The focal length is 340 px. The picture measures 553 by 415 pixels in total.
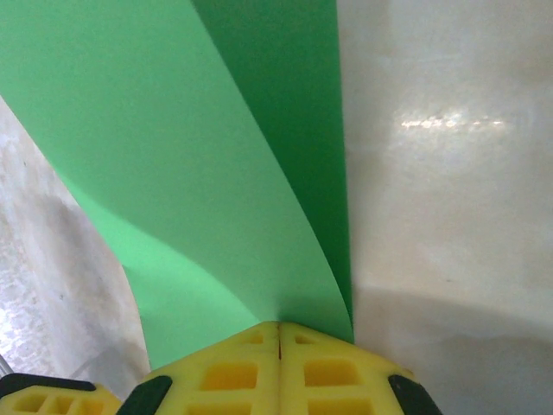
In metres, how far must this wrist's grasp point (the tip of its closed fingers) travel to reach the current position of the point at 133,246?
0.07

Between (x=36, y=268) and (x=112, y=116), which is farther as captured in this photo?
(x=36, y=268)

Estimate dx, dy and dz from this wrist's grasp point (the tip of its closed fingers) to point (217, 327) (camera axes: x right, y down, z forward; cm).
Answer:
(-2.0, 0.3, 1.9)

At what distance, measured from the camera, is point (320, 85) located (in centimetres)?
6.5

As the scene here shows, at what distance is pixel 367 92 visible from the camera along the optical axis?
63 millimetres

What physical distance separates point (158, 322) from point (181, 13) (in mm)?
113

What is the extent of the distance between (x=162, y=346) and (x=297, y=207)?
10.2 cm

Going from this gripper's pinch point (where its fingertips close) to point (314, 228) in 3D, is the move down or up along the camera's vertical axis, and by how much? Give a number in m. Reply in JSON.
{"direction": "up", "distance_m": 0.031}

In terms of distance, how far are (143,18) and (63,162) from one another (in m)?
0.07

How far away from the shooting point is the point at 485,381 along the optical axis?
63mm

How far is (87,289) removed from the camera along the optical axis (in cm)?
17.9

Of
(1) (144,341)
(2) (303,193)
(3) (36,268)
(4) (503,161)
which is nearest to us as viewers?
(4) (503,161)

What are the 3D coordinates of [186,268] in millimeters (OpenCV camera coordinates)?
(-29, 19, 110)

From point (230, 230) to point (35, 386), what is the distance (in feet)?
0.45

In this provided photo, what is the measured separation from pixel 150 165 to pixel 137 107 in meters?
0.02

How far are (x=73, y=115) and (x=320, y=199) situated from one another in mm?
87

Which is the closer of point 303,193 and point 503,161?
point 503,161

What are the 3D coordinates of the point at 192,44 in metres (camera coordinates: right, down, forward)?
(-0.018, -0.035, 0.071)

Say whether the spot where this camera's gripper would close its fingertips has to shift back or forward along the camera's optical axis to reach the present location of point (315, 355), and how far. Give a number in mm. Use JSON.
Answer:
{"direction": "back", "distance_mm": 22}

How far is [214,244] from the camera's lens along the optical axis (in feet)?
0.32

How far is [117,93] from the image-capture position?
0.09 m

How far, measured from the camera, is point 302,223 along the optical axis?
2.98 inches

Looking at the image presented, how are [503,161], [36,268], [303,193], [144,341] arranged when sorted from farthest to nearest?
[36,268] > [144,341] > [303,193] > [503,161]

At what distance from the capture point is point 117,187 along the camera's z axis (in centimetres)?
11.2

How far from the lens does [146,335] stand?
14.8 cm

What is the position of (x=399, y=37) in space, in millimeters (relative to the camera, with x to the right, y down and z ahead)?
(21, -30, 58)

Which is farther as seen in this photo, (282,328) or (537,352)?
(282,328)
